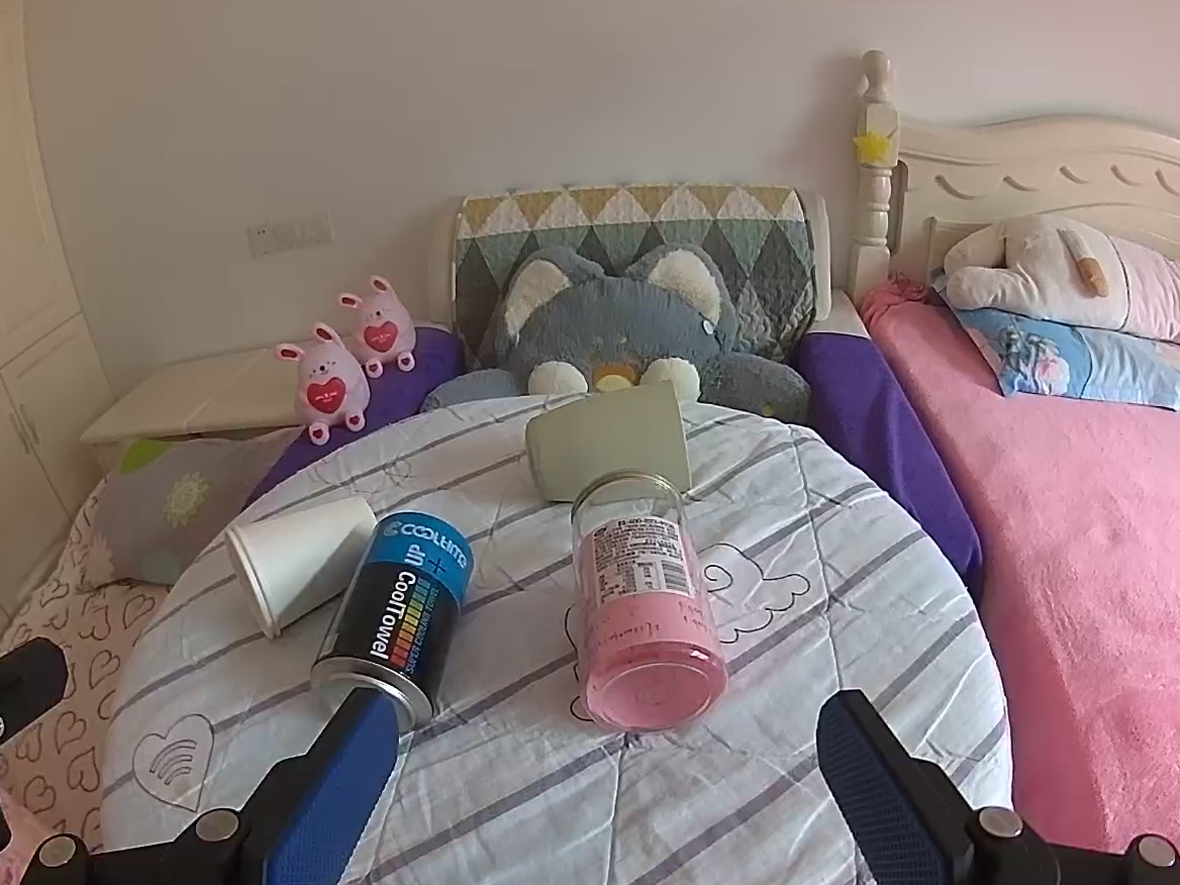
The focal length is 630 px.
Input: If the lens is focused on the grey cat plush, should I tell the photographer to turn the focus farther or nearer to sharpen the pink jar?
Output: Nearer
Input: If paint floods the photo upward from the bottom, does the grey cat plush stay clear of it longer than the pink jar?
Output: Yes
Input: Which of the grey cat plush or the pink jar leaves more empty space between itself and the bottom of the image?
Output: The grey cat plush
